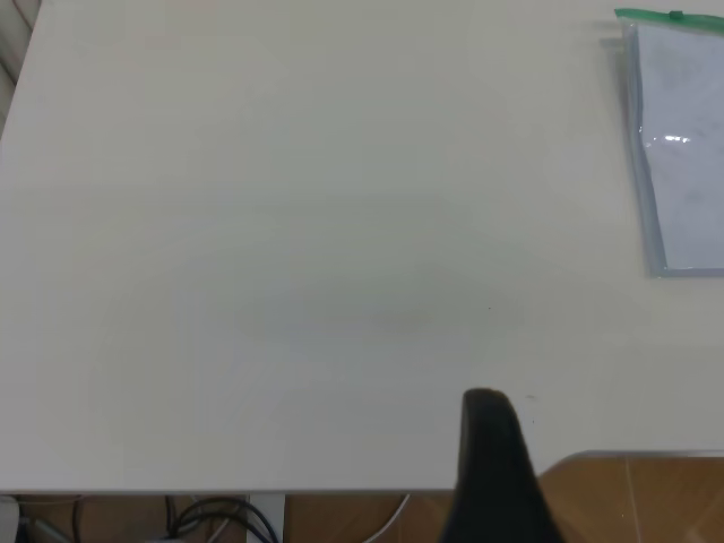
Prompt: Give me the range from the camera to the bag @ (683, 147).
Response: 55.4 centimeters

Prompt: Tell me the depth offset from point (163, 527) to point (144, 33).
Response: -60.5 centimeters

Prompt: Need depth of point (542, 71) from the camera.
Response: 59.9 centimeters

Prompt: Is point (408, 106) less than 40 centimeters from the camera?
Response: no

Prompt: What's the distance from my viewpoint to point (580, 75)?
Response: 59.7 centimeters

